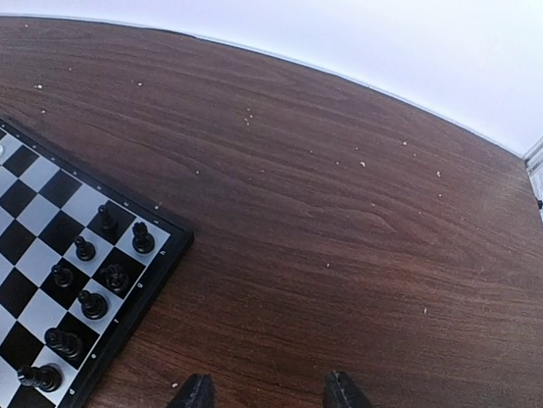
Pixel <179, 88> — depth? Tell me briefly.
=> Pixel <179, 88> lies at roughly 373 mm from the camera.
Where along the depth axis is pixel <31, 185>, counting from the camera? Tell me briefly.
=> Pixel <31, 185> has a depth from the camera of 247 mm.
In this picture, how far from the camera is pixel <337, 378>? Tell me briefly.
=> Pixel <337, 378> is at a depth of 86 mm.
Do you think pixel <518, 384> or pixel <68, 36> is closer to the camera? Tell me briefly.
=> In the depth comparison of pixel <518, 384> and pixel <68, 36>, the closer one is pixel <518, 384>.
